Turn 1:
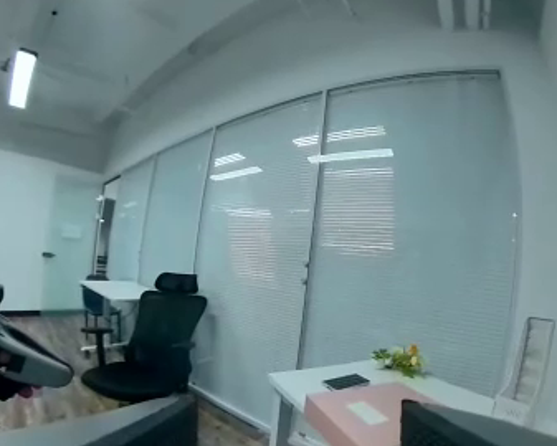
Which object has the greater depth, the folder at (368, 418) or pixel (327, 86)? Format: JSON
{"value": "pixel (327, 86)"}

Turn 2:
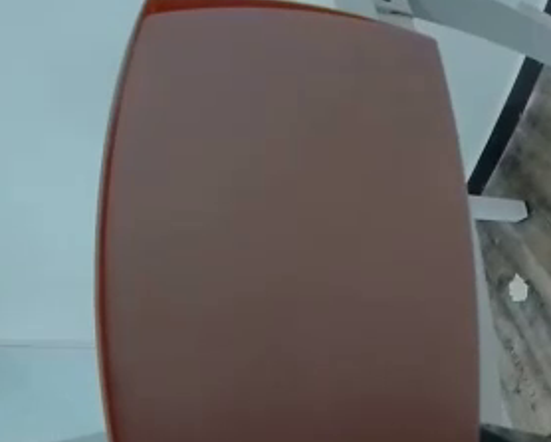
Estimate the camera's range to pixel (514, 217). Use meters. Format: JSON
{"value_m": 0.67}

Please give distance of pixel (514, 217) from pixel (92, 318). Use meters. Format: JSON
{"value_m": 1.43}

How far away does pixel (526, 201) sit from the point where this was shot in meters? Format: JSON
{"value_m": 0.67}

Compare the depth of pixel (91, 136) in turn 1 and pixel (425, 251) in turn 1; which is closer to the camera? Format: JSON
{"value": "pixel (425, 251) in turn 1"}

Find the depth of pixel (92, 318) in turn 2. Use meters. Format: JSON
{"value_m": 1.00}

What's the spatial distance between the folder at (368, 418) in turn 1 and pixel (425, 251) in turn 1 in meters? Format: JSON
{"value_m": 0.95}

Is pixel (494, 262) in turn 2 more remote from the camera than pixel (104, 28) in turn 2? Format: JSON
{"value": true}

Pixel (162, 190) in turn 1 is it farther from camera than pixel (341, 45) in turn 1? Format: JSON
{"value": true}

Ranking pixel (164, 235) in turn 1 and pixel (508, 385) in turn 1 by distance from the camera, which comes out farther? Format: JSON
{"value": "pixel (164, 235) in turn 1"}

